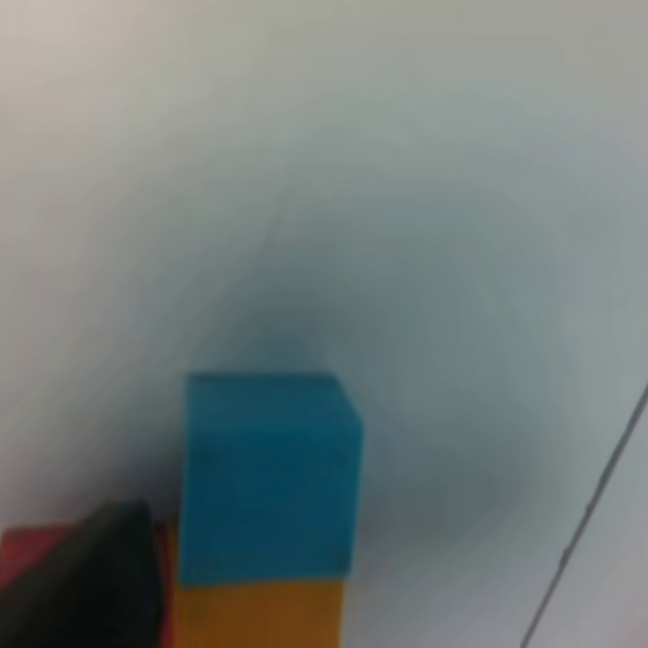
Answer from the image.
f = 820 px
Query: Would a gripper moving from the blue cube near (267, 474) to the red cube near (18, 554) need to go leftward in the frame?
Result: yes
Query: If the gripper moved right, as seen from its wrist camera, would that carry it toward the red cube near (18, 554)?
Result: no
